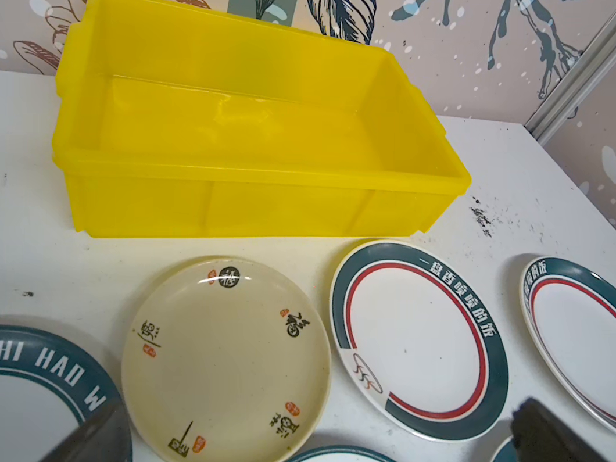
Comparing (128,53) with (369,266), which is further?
(128,53)

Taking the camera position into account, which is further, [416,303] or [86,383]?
[416,303]

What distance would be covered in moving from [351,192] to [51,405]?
10.19 inches

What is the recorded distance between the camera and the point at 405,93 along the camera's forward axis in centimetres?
47.1

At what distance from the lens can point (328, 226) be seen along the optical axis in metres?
0.397

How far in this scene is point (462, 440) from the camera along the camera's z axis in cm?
31.6

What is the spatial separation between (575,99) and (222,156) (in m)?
0.692

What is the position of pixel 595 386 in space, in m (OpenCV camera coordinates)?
(0.302, 0.150, 0.417)

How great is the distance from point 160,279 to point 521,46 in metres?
0.660

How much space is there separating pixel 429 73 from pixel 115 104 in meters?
0.470

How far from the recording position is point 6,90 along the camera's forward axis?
39.8cm

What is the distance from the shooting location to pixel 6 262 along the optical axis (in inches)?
11.93

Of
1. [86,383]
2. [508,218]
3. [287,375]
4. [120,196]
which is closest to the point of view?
[86,383]

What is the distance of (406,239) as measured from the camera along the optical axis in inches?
17.98

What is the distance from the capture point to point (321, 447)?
298 mm

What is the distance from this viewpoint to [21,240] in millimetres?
316

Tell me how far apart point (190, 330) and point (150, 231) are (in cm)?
8.8

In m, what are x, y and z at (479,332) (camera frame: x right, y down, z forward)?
(0.173, 0.094, 0.398)

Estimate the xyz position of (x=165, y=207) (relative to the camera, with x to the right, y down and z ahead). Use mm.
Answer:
(-113, -19, 318)

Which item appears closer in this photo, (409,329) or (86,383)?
(86,383)

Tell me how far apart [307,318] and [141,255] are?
0.490 feet

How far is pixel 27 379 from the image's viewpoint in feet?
0.851

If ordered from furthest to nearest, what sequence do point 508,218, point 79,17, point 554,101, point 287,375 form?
1. point 554,101
2. point 508,218
3. point 79,17
4. point 287,375
